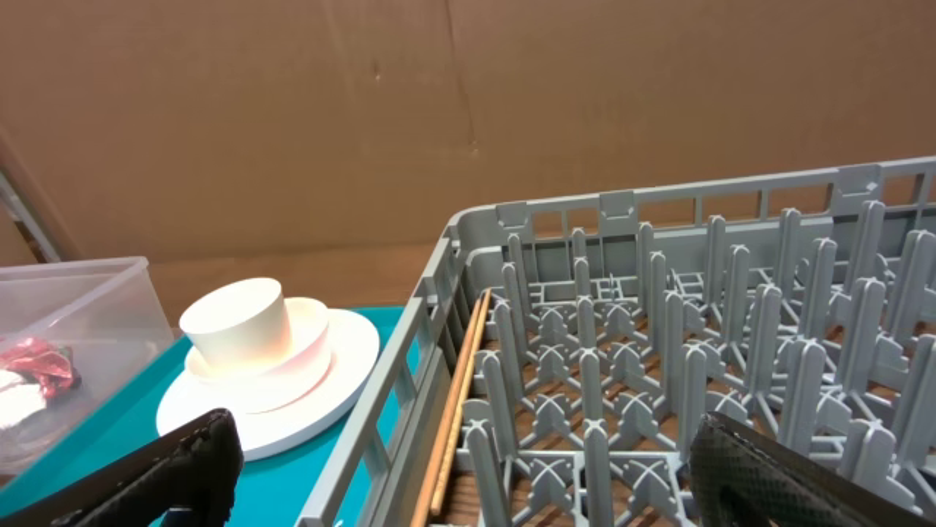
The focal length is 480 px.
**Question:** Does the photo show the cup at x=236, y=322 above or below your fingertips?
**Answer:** above

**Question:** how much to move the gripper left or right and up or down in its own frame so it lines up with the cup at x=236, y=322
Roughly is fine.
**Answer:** 17 cm to the left / 12 cm down

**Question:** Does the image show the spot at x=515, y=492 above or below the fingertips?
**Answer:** below

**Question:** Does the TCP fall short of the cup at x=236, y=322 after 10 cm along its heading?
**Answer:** yes

